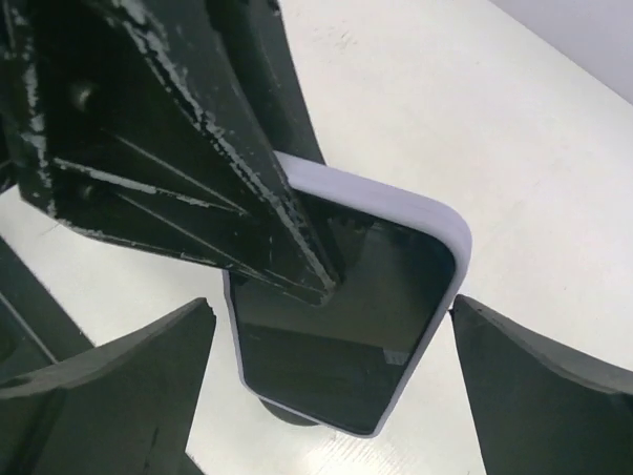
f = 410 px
Straight-line range from the fingertips to the phone at 334,363: 3 cm.
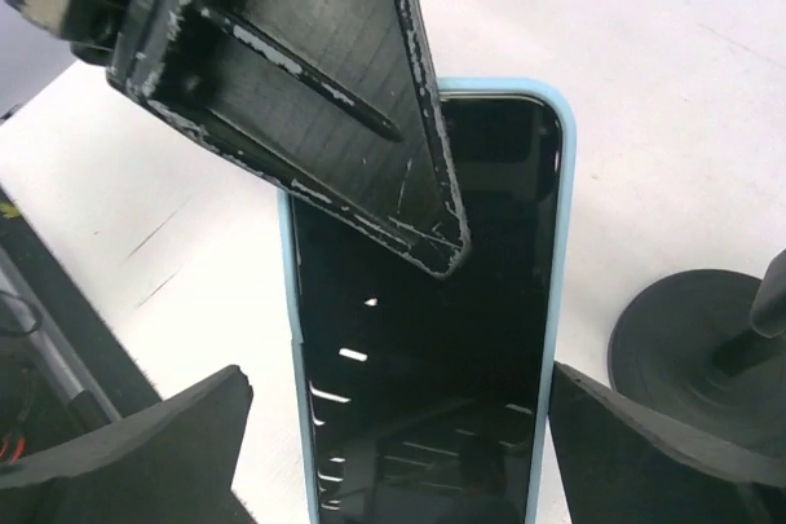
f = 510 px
Straight-line range from the fingertips to the phone stand at 709,346: 20 cm.
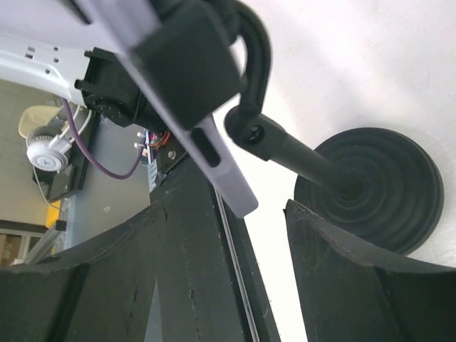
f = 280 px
Straight-line range from the fingertips to the stand at 369,181: 13 cm.
